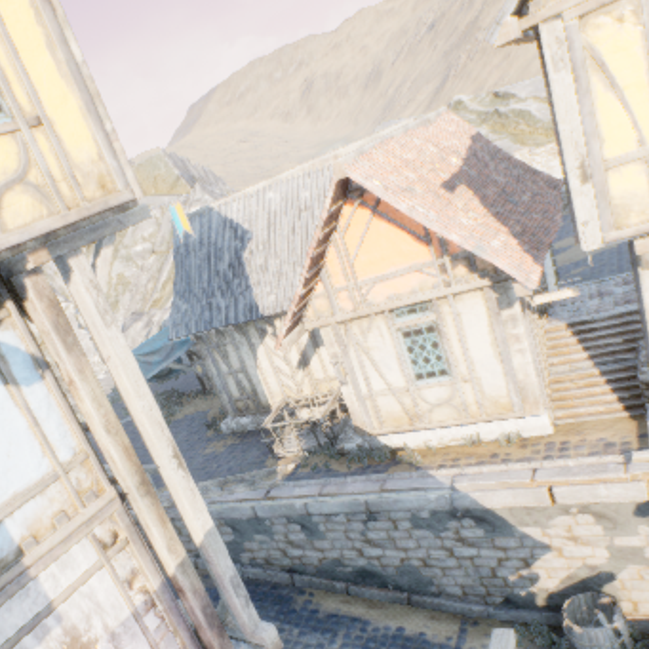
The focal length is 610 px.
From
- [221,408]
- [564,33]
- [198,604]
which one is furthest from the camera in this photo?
[221,408]

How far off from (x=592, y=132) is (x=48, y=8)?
6888 millimetres

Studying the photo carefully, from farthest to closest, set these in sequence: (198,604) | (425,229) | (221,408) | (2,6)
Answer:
(221,408) > (425,229) > (198,604) > (2,6)

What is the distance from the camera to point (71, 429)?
653 cm

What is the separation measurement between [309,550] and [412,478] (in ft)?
10.8

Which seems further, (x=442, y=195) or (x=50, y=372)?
(x=442, y=195)

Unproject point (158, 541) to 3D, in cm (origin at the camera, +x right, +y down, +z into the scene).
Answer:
(-207, 271, 707)

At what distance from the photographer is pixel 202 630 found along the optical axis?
747cm

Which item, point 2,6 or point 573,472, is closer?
point 2,6

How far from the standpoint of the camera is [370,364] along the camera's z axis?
13.8 meters

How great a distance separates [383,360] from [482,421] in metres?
2.42

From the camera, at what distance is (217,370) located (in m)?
18.2

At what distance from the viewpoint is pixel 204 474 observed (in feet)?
53.4

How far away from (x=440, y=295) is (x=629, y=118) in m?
4.32

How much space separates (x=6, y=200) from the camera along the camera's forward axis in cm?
581

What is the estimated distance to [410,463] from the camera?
43.9 feet

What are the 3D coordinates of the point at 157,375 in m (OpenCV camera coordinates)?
(-6.13, 1.92, 21.48)

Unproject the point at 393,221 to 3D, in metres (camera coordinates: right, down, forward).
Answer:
(1.19, -1.82, 12.27)

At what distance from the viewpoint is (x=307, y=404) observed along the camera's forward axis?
654 inches

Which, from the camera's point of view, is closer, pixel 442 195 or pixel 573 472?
pixel 573 472

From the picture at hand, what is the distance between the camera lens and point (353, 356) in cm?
1383

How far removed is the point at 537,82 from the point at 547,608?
31702 mm

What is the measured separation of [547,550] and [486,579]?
1455 millimetres
